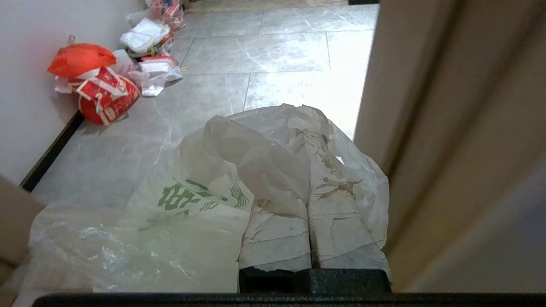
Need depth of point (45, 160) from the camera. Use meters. Roughly 1.11 m
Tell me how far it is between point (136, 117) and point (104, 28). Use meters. Roughly 0.60 m
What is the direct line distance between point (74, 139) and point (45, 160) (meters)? Roughly 0.15 m
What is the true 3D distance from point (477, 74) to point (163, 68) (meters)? Roughly 1.44 m
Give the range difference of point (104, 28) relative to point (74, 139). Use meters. Roughly 0.24 m
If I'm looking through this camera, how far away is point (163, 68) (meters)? Roughly 1.40 m
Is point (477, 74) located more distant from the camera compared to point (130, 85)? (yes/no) No
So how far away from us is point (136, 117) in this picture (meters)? Roughly 1.28 m
